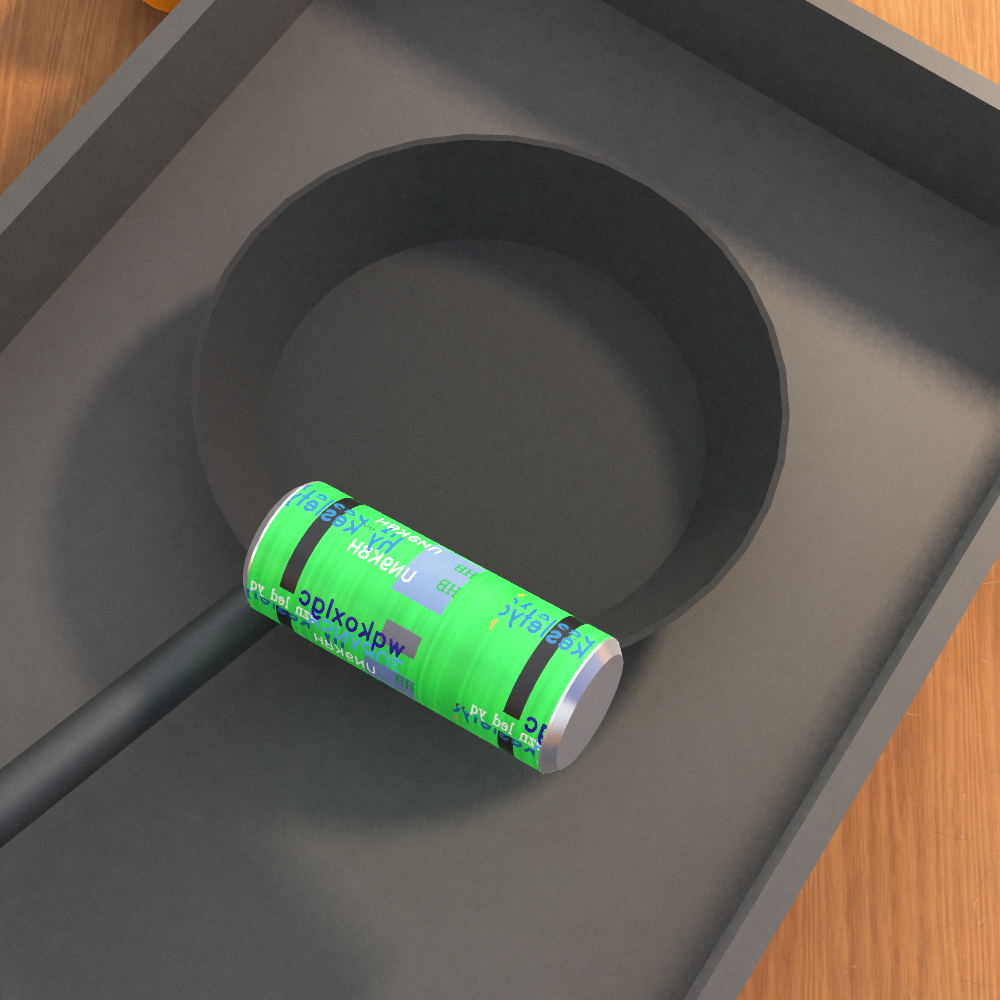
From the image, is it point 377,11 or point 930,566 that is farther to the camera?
point 377,11

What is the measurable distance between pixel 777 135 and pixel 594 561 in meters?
0.232

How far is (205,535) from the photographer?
794 millimetres

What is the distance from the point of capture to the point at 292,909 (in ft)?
2.418

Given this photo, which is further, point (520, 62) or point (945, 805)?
point (520, 62)

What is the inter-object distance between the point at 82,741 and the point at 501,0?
41.5cm

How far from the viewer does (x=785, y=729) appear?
2.561 feet

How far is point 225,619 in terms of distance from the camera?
729 millimetres

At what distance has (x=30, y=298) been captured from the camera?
816 mm

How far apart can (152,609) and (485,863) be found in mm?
167

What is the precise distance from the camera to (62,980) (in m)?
0.720

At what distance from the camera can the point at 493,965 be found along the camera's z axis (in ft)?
2.409

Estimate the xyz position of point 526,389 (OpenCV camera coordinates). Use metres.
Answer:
(0.011, -0.047, 0.828)

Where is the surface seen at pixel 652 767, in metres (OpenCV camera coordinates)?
(0.060, 0.105, 0.770)

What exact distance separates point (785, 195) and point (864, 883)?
31.2 cm

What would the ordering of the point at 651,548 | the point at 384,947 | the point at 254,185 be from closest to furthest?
the point at 384,947 → the point at 651,548 → the point at 254,185

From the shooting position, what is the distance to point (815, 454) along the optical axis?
831 mm
